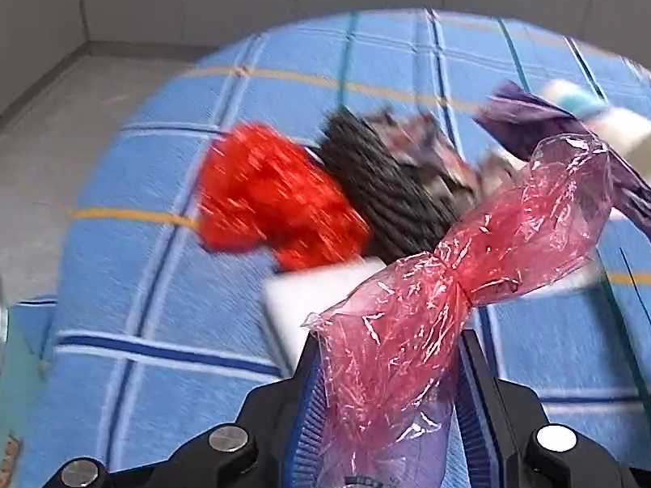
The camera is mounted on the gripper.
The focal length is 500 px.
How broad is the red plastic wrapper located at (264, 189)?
5.2 centimetres

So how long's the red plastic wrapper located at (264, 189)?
8.3 centimetres

